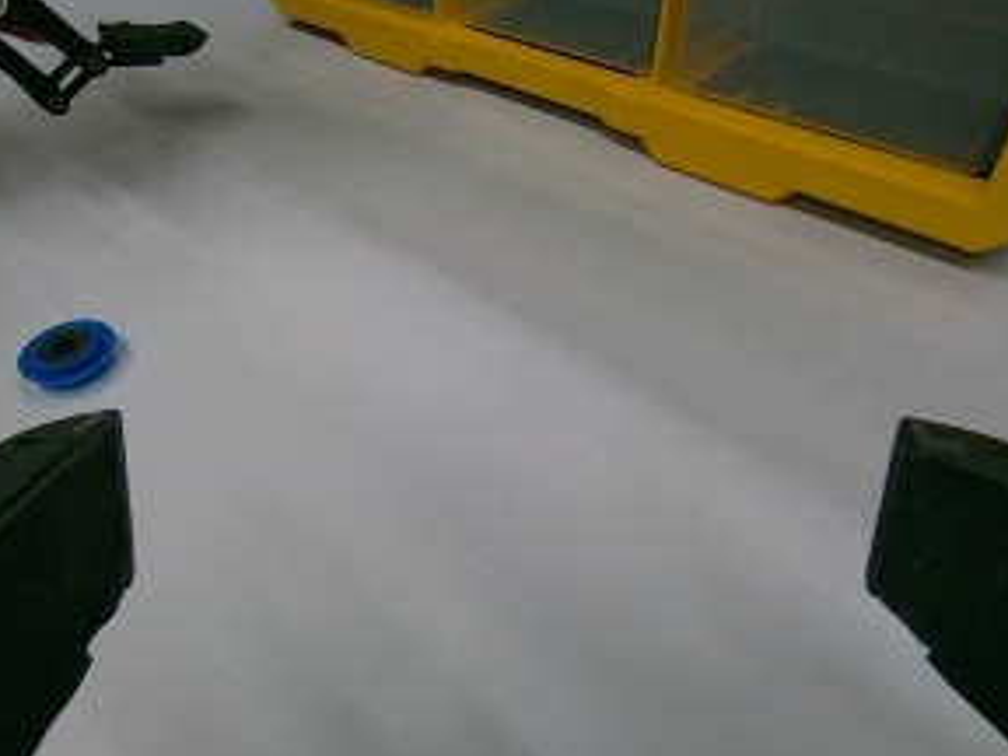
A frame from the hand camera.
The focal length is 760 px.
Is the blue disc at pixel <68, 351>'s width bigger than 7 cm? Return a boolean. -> False
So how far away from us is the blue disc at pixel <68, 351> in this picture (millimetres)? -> 235
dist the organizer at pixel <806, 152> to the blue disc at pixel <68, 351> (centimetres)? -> 25.1
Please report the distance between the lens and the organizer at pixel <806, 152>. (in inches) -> 10.1
